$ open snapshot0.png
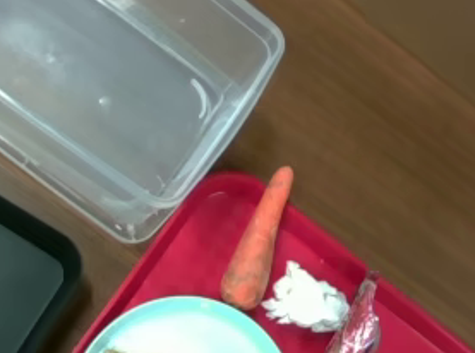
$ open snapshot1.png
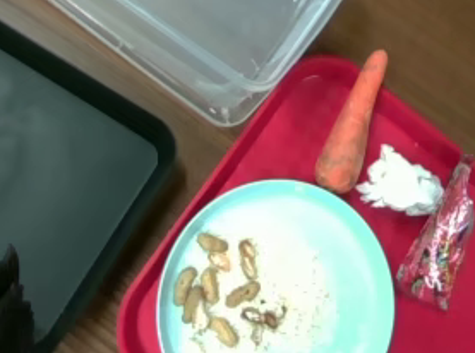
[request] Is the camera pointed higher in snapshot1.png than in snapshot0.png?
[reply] no
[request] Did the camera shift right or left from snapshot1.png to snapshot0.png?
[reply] right
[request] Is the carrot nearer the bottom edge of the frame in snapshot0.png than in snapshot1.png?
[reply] yes
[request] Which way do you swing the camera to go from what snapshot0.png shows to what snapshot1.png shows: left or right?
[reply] left
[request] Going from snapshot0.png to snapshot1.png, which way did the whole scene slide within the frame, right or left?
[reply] right
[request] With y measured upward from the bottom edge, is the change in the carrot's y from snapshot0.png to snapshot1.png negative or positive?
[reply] positive
